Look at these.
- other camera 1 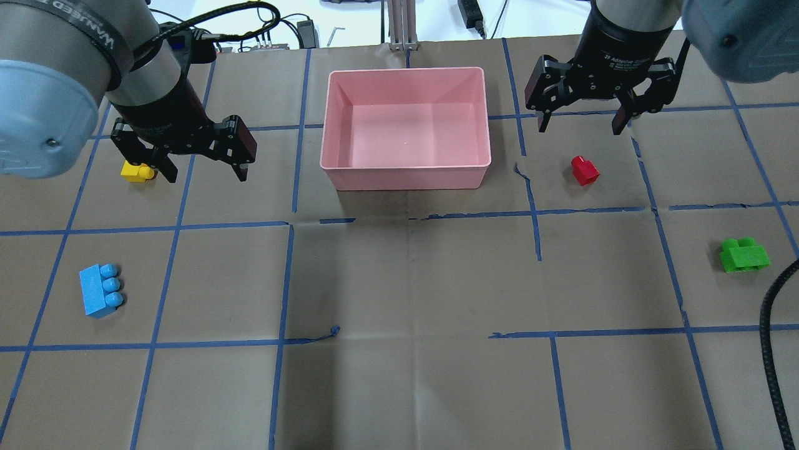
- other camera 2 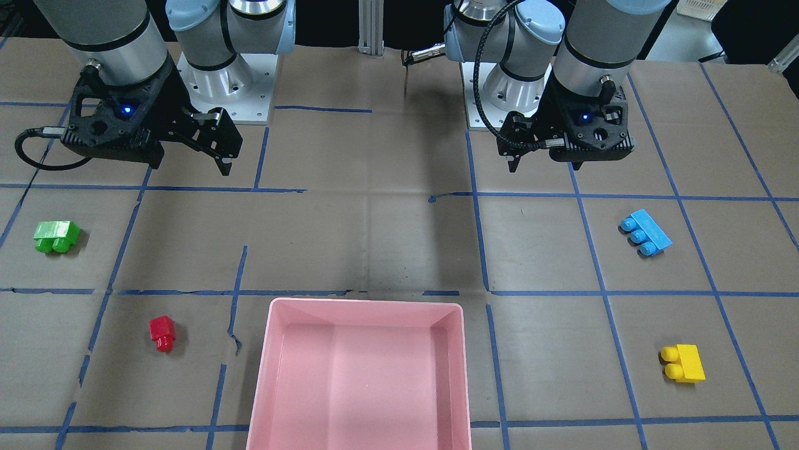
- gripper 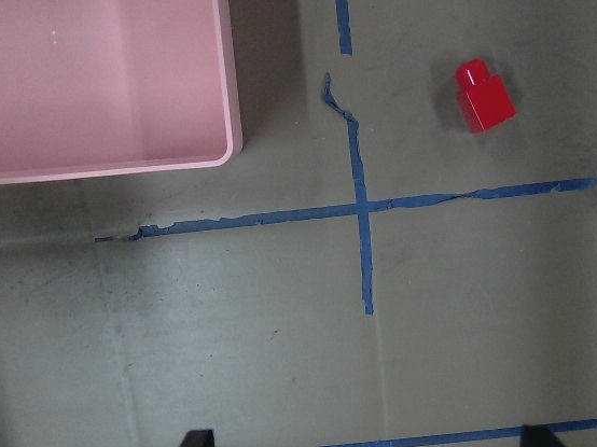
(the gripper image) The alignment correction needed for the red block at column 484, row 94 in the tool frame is 11.7 centimeters to the right and 16.4 centimeters up.
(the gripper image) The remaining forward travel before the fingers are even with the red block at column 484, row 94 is 27.4 centimeters.
